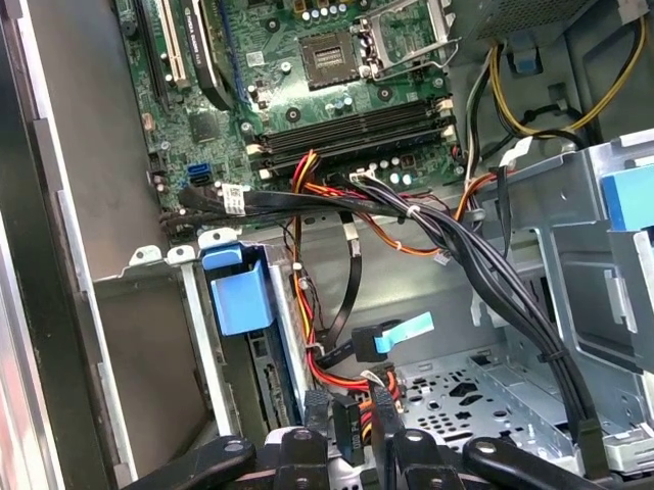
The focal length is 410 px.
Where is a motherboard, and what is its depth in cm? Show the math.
Location: (248, 84)
Edges: (139, 107), (446, 78)
Span in pixels = sqrt((446 - 139)**2 + (107 - 78)**2) = 308 px
Physical span ~ 24.6 cm
Distance = focal length * physical span / span in pixels = 410 * 24.6 / 308 = 32.7 cm
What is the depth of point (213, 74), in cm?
25.6
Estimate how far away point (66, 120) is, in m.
0.22
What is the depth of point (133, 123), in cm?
31.3
